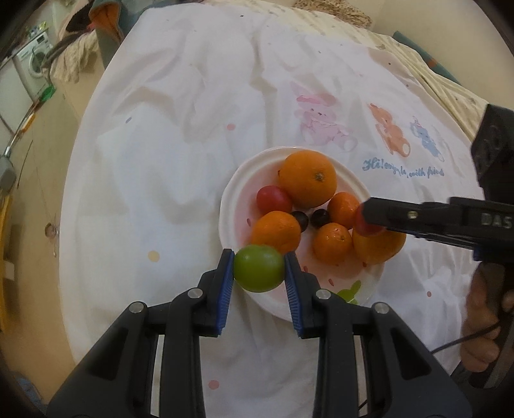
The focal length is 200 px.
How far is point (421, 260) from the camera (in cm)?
20.8
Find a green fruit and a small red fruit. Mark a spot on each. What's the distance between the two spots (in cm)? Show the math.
Green fruit: pixel (259, 272), depth ≈ 10.9 cm
Small red fruit: pixel (273, 199), depth ≈ 19.2 cm
Difference in the image plane ≈ 4.7 cm
Depth difference = 19.2 − 10.9 = 8.3 cm
Straight-line distance = √(difference in the image plane² + depth difference²) = √(4.7² + 8.3²) = 9.5 cm
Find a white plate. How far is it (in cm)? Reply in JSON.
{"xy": [230, 190], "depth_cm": 18.6}
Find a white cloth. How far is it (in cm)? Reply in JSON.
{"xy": [180, 135], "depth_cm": 21.7}
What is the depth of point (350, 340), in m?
0.051
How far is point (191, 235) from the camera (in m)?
0.169
